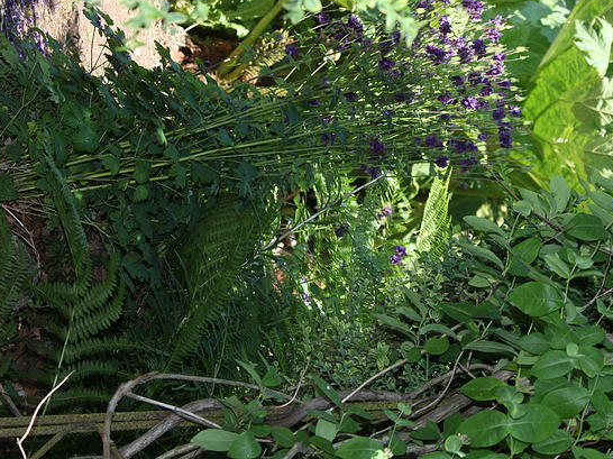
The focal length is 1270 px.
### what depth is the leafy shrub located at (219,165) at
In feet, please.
7.4 ft

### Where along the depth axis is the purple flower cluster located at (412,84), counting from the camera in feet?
8.0 ft

